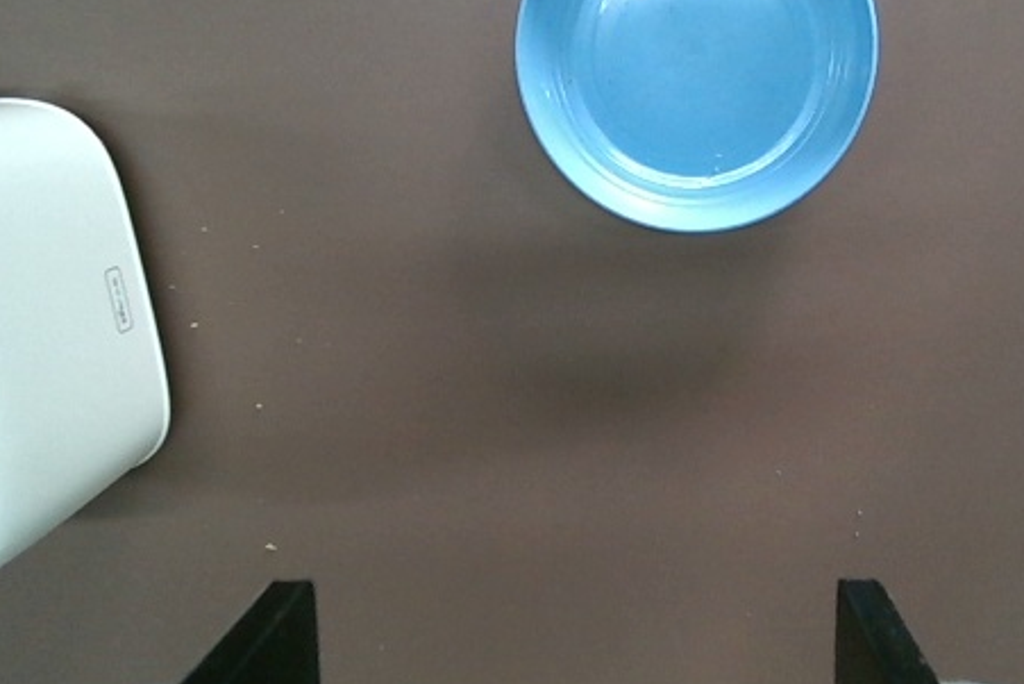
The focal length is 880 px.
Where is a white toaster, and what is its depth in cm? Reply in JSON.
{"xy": [35, 391], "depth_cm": 42.9}
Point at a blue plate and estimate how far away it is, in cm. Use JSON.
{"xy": [698, 17], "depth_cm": 49.6}
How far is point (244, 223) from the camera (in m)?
0.53
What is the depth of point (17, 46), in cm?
50.8
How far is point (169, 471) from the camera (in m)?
0.57
